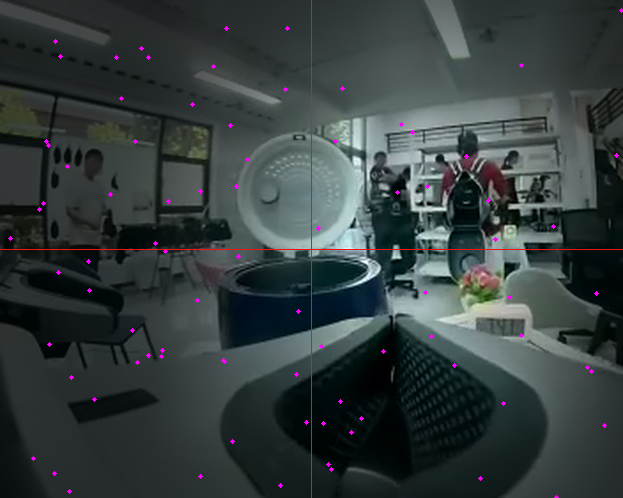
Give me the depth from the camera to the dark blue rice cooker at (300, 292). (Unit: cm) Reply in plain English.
The camera is separated from the dark blue rice cooker at (300, 292) by 37 cm.
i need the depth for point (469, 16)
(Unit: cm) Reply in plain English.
Along the camera's viewing axis, point (469, 16) is 152 cm out.
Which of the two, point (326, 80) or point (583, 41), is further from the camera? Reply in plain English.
Looking at point (326, 80) and point (583, 41), the one further back is point (326, 80).
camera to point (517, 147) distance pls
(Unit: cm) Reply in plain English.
The range from the camera to point (517, 147) is 263 cm.
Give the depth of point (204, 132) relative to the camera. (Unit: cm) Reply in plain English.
Point (204, 132) is at a depth of 432 cm.
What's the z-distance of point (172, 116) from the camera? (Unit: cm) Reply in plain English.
The camera depth at point (172, 116) is 379 cm.
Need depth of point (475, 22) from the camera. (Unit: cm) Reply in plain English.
Point (475, 22) has a depth from the camera of 157 cm.
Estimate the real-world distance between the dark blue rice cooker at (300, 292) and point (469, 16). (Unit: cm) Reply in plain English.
Going straight from the dark blue rice cooker at (300, 292) to point (469, 16) covers 275 cm.
